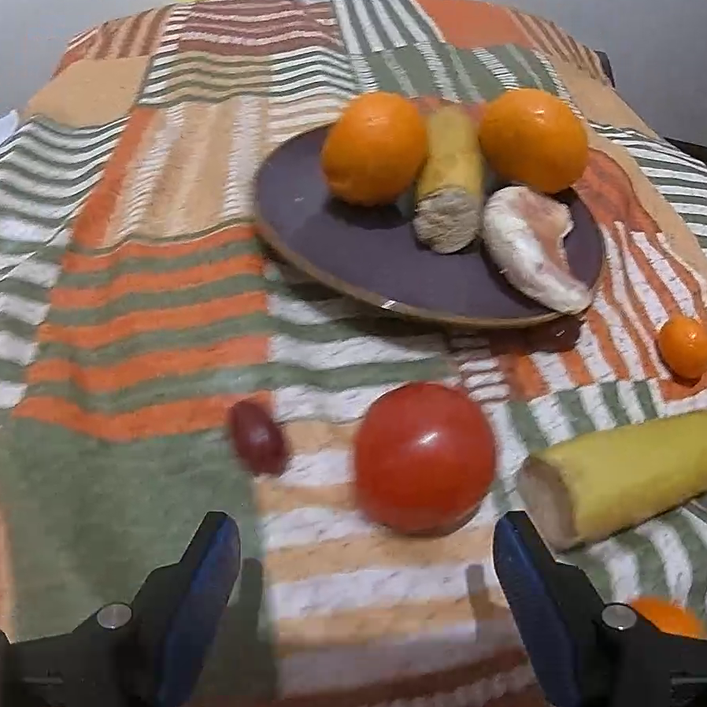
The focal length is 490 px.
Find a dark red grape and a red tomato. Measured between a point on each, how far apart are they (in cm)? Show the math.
Dark red grape: pixel (258, 438), depth ≈ 16.1 cm
Red tomato: pixel (423, 468), depth ≈ 13.9 cm
Offset in the image plane ≈ 5.4 cm
Depth offset = 16.1 − 13.9 = 2.2 cm
Straight-line distance = √(offset in the image plane² + depth offset²) = √(5.4² + 2.2²) = 5.8 cm
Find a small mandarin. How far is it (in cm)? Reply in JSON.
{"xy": [685, 346], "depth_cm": 20.5}
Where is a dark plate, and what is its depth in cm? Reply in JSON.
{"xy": [337, 244], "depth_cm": 22.6}
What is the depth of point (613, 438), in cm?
15.1
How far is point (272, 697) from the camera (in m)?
0.121
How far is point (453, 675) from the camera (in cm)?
12.7
